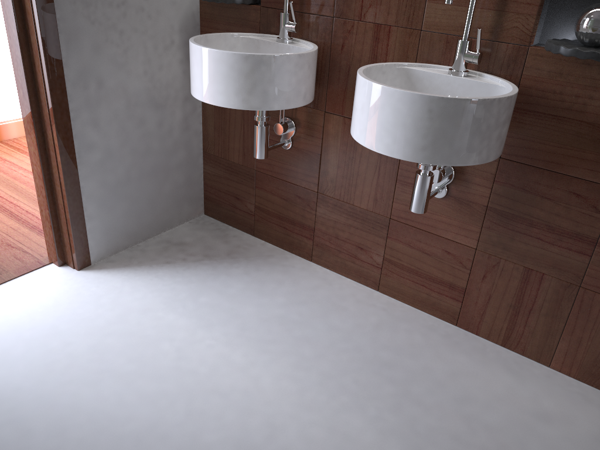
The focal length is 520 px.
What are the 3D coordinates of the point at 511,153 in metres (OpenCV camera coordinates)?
(0.62, -0.21, 1.52)

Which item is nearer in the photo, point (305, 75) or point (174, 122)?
point (305, 75)

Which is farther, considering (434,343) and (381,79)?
(434,343)

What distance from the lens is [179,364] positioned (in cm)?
159

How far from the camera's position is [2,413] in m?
1.38

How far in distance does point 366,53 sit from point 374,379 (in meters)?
1.04

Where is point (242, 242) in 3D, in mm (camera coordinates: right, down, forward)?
(-249, 78, 2264)

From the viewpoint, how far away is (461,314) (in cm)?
181

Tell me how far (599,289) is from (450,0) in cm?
92

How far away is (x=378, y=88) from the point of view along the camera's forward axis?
49.7 inches

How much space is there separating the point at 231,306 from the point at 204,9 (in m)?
1.16

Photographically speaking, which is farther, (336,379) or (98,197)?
(98,197)

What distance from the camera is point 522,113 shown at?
147 centimetres

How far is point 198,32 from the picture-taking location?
2.09 m

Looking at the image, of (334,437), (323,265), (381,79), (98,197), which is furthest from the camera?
(323,265)

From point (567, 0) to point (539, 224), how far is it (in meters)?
0.62

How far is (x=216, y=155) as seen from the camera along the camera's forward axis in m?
2.28

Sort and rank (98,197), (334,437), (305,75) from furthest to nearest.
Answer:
(98,197) > (305,75) > (334,437)

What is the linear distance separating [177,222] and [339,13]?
1161 mm

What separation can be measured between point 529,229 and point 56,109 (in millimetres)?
1551

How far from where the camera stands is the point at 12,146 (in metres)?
3.08

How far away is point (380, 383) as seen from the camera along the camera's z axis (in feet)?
5.16

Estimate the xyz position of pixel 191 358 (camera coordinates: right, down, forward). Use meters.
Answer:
(-0.34, 0.41, 1.61)
